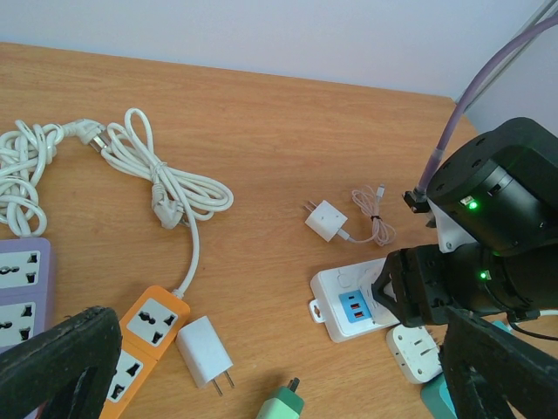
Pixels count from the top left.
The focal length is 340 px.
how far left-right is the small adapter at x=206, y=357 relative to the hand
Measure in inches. left by 2.5 in
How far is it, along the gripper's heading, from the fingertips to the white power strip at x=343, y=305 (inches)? 9.0 in
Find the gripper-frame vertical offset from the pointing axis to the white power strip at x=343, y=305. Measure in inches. down by 7.7 in
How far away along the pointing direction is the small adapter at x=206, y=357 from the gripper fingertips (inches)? 5.3 in
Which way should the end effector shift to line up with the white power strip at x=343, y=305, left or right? right
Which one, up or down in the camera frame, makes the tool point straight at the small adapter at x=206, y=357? down
